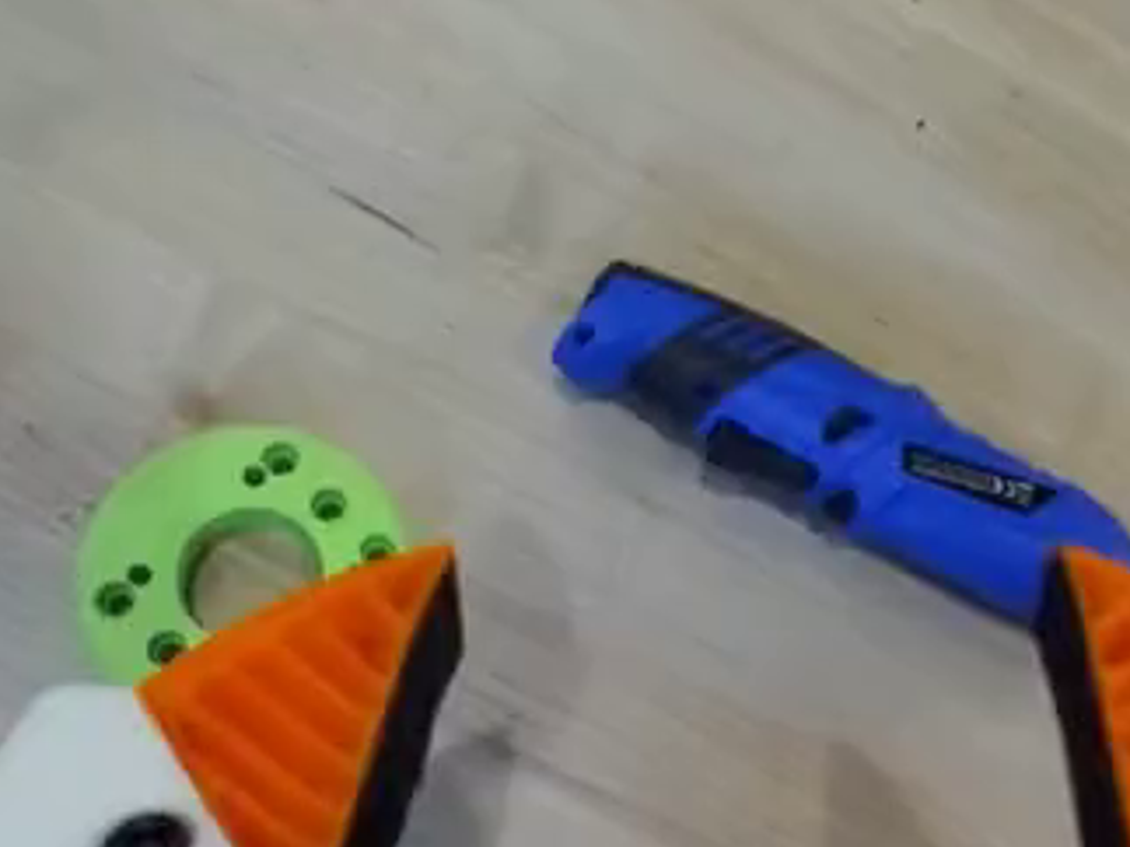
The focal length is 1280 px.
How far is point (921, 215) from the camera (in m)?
0.469
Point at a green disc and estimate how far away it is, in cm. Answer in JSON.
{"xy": [229, 481], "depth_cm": 35.8}
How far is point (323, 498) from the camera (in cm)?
36.7
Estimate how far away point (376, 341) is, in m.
0.402
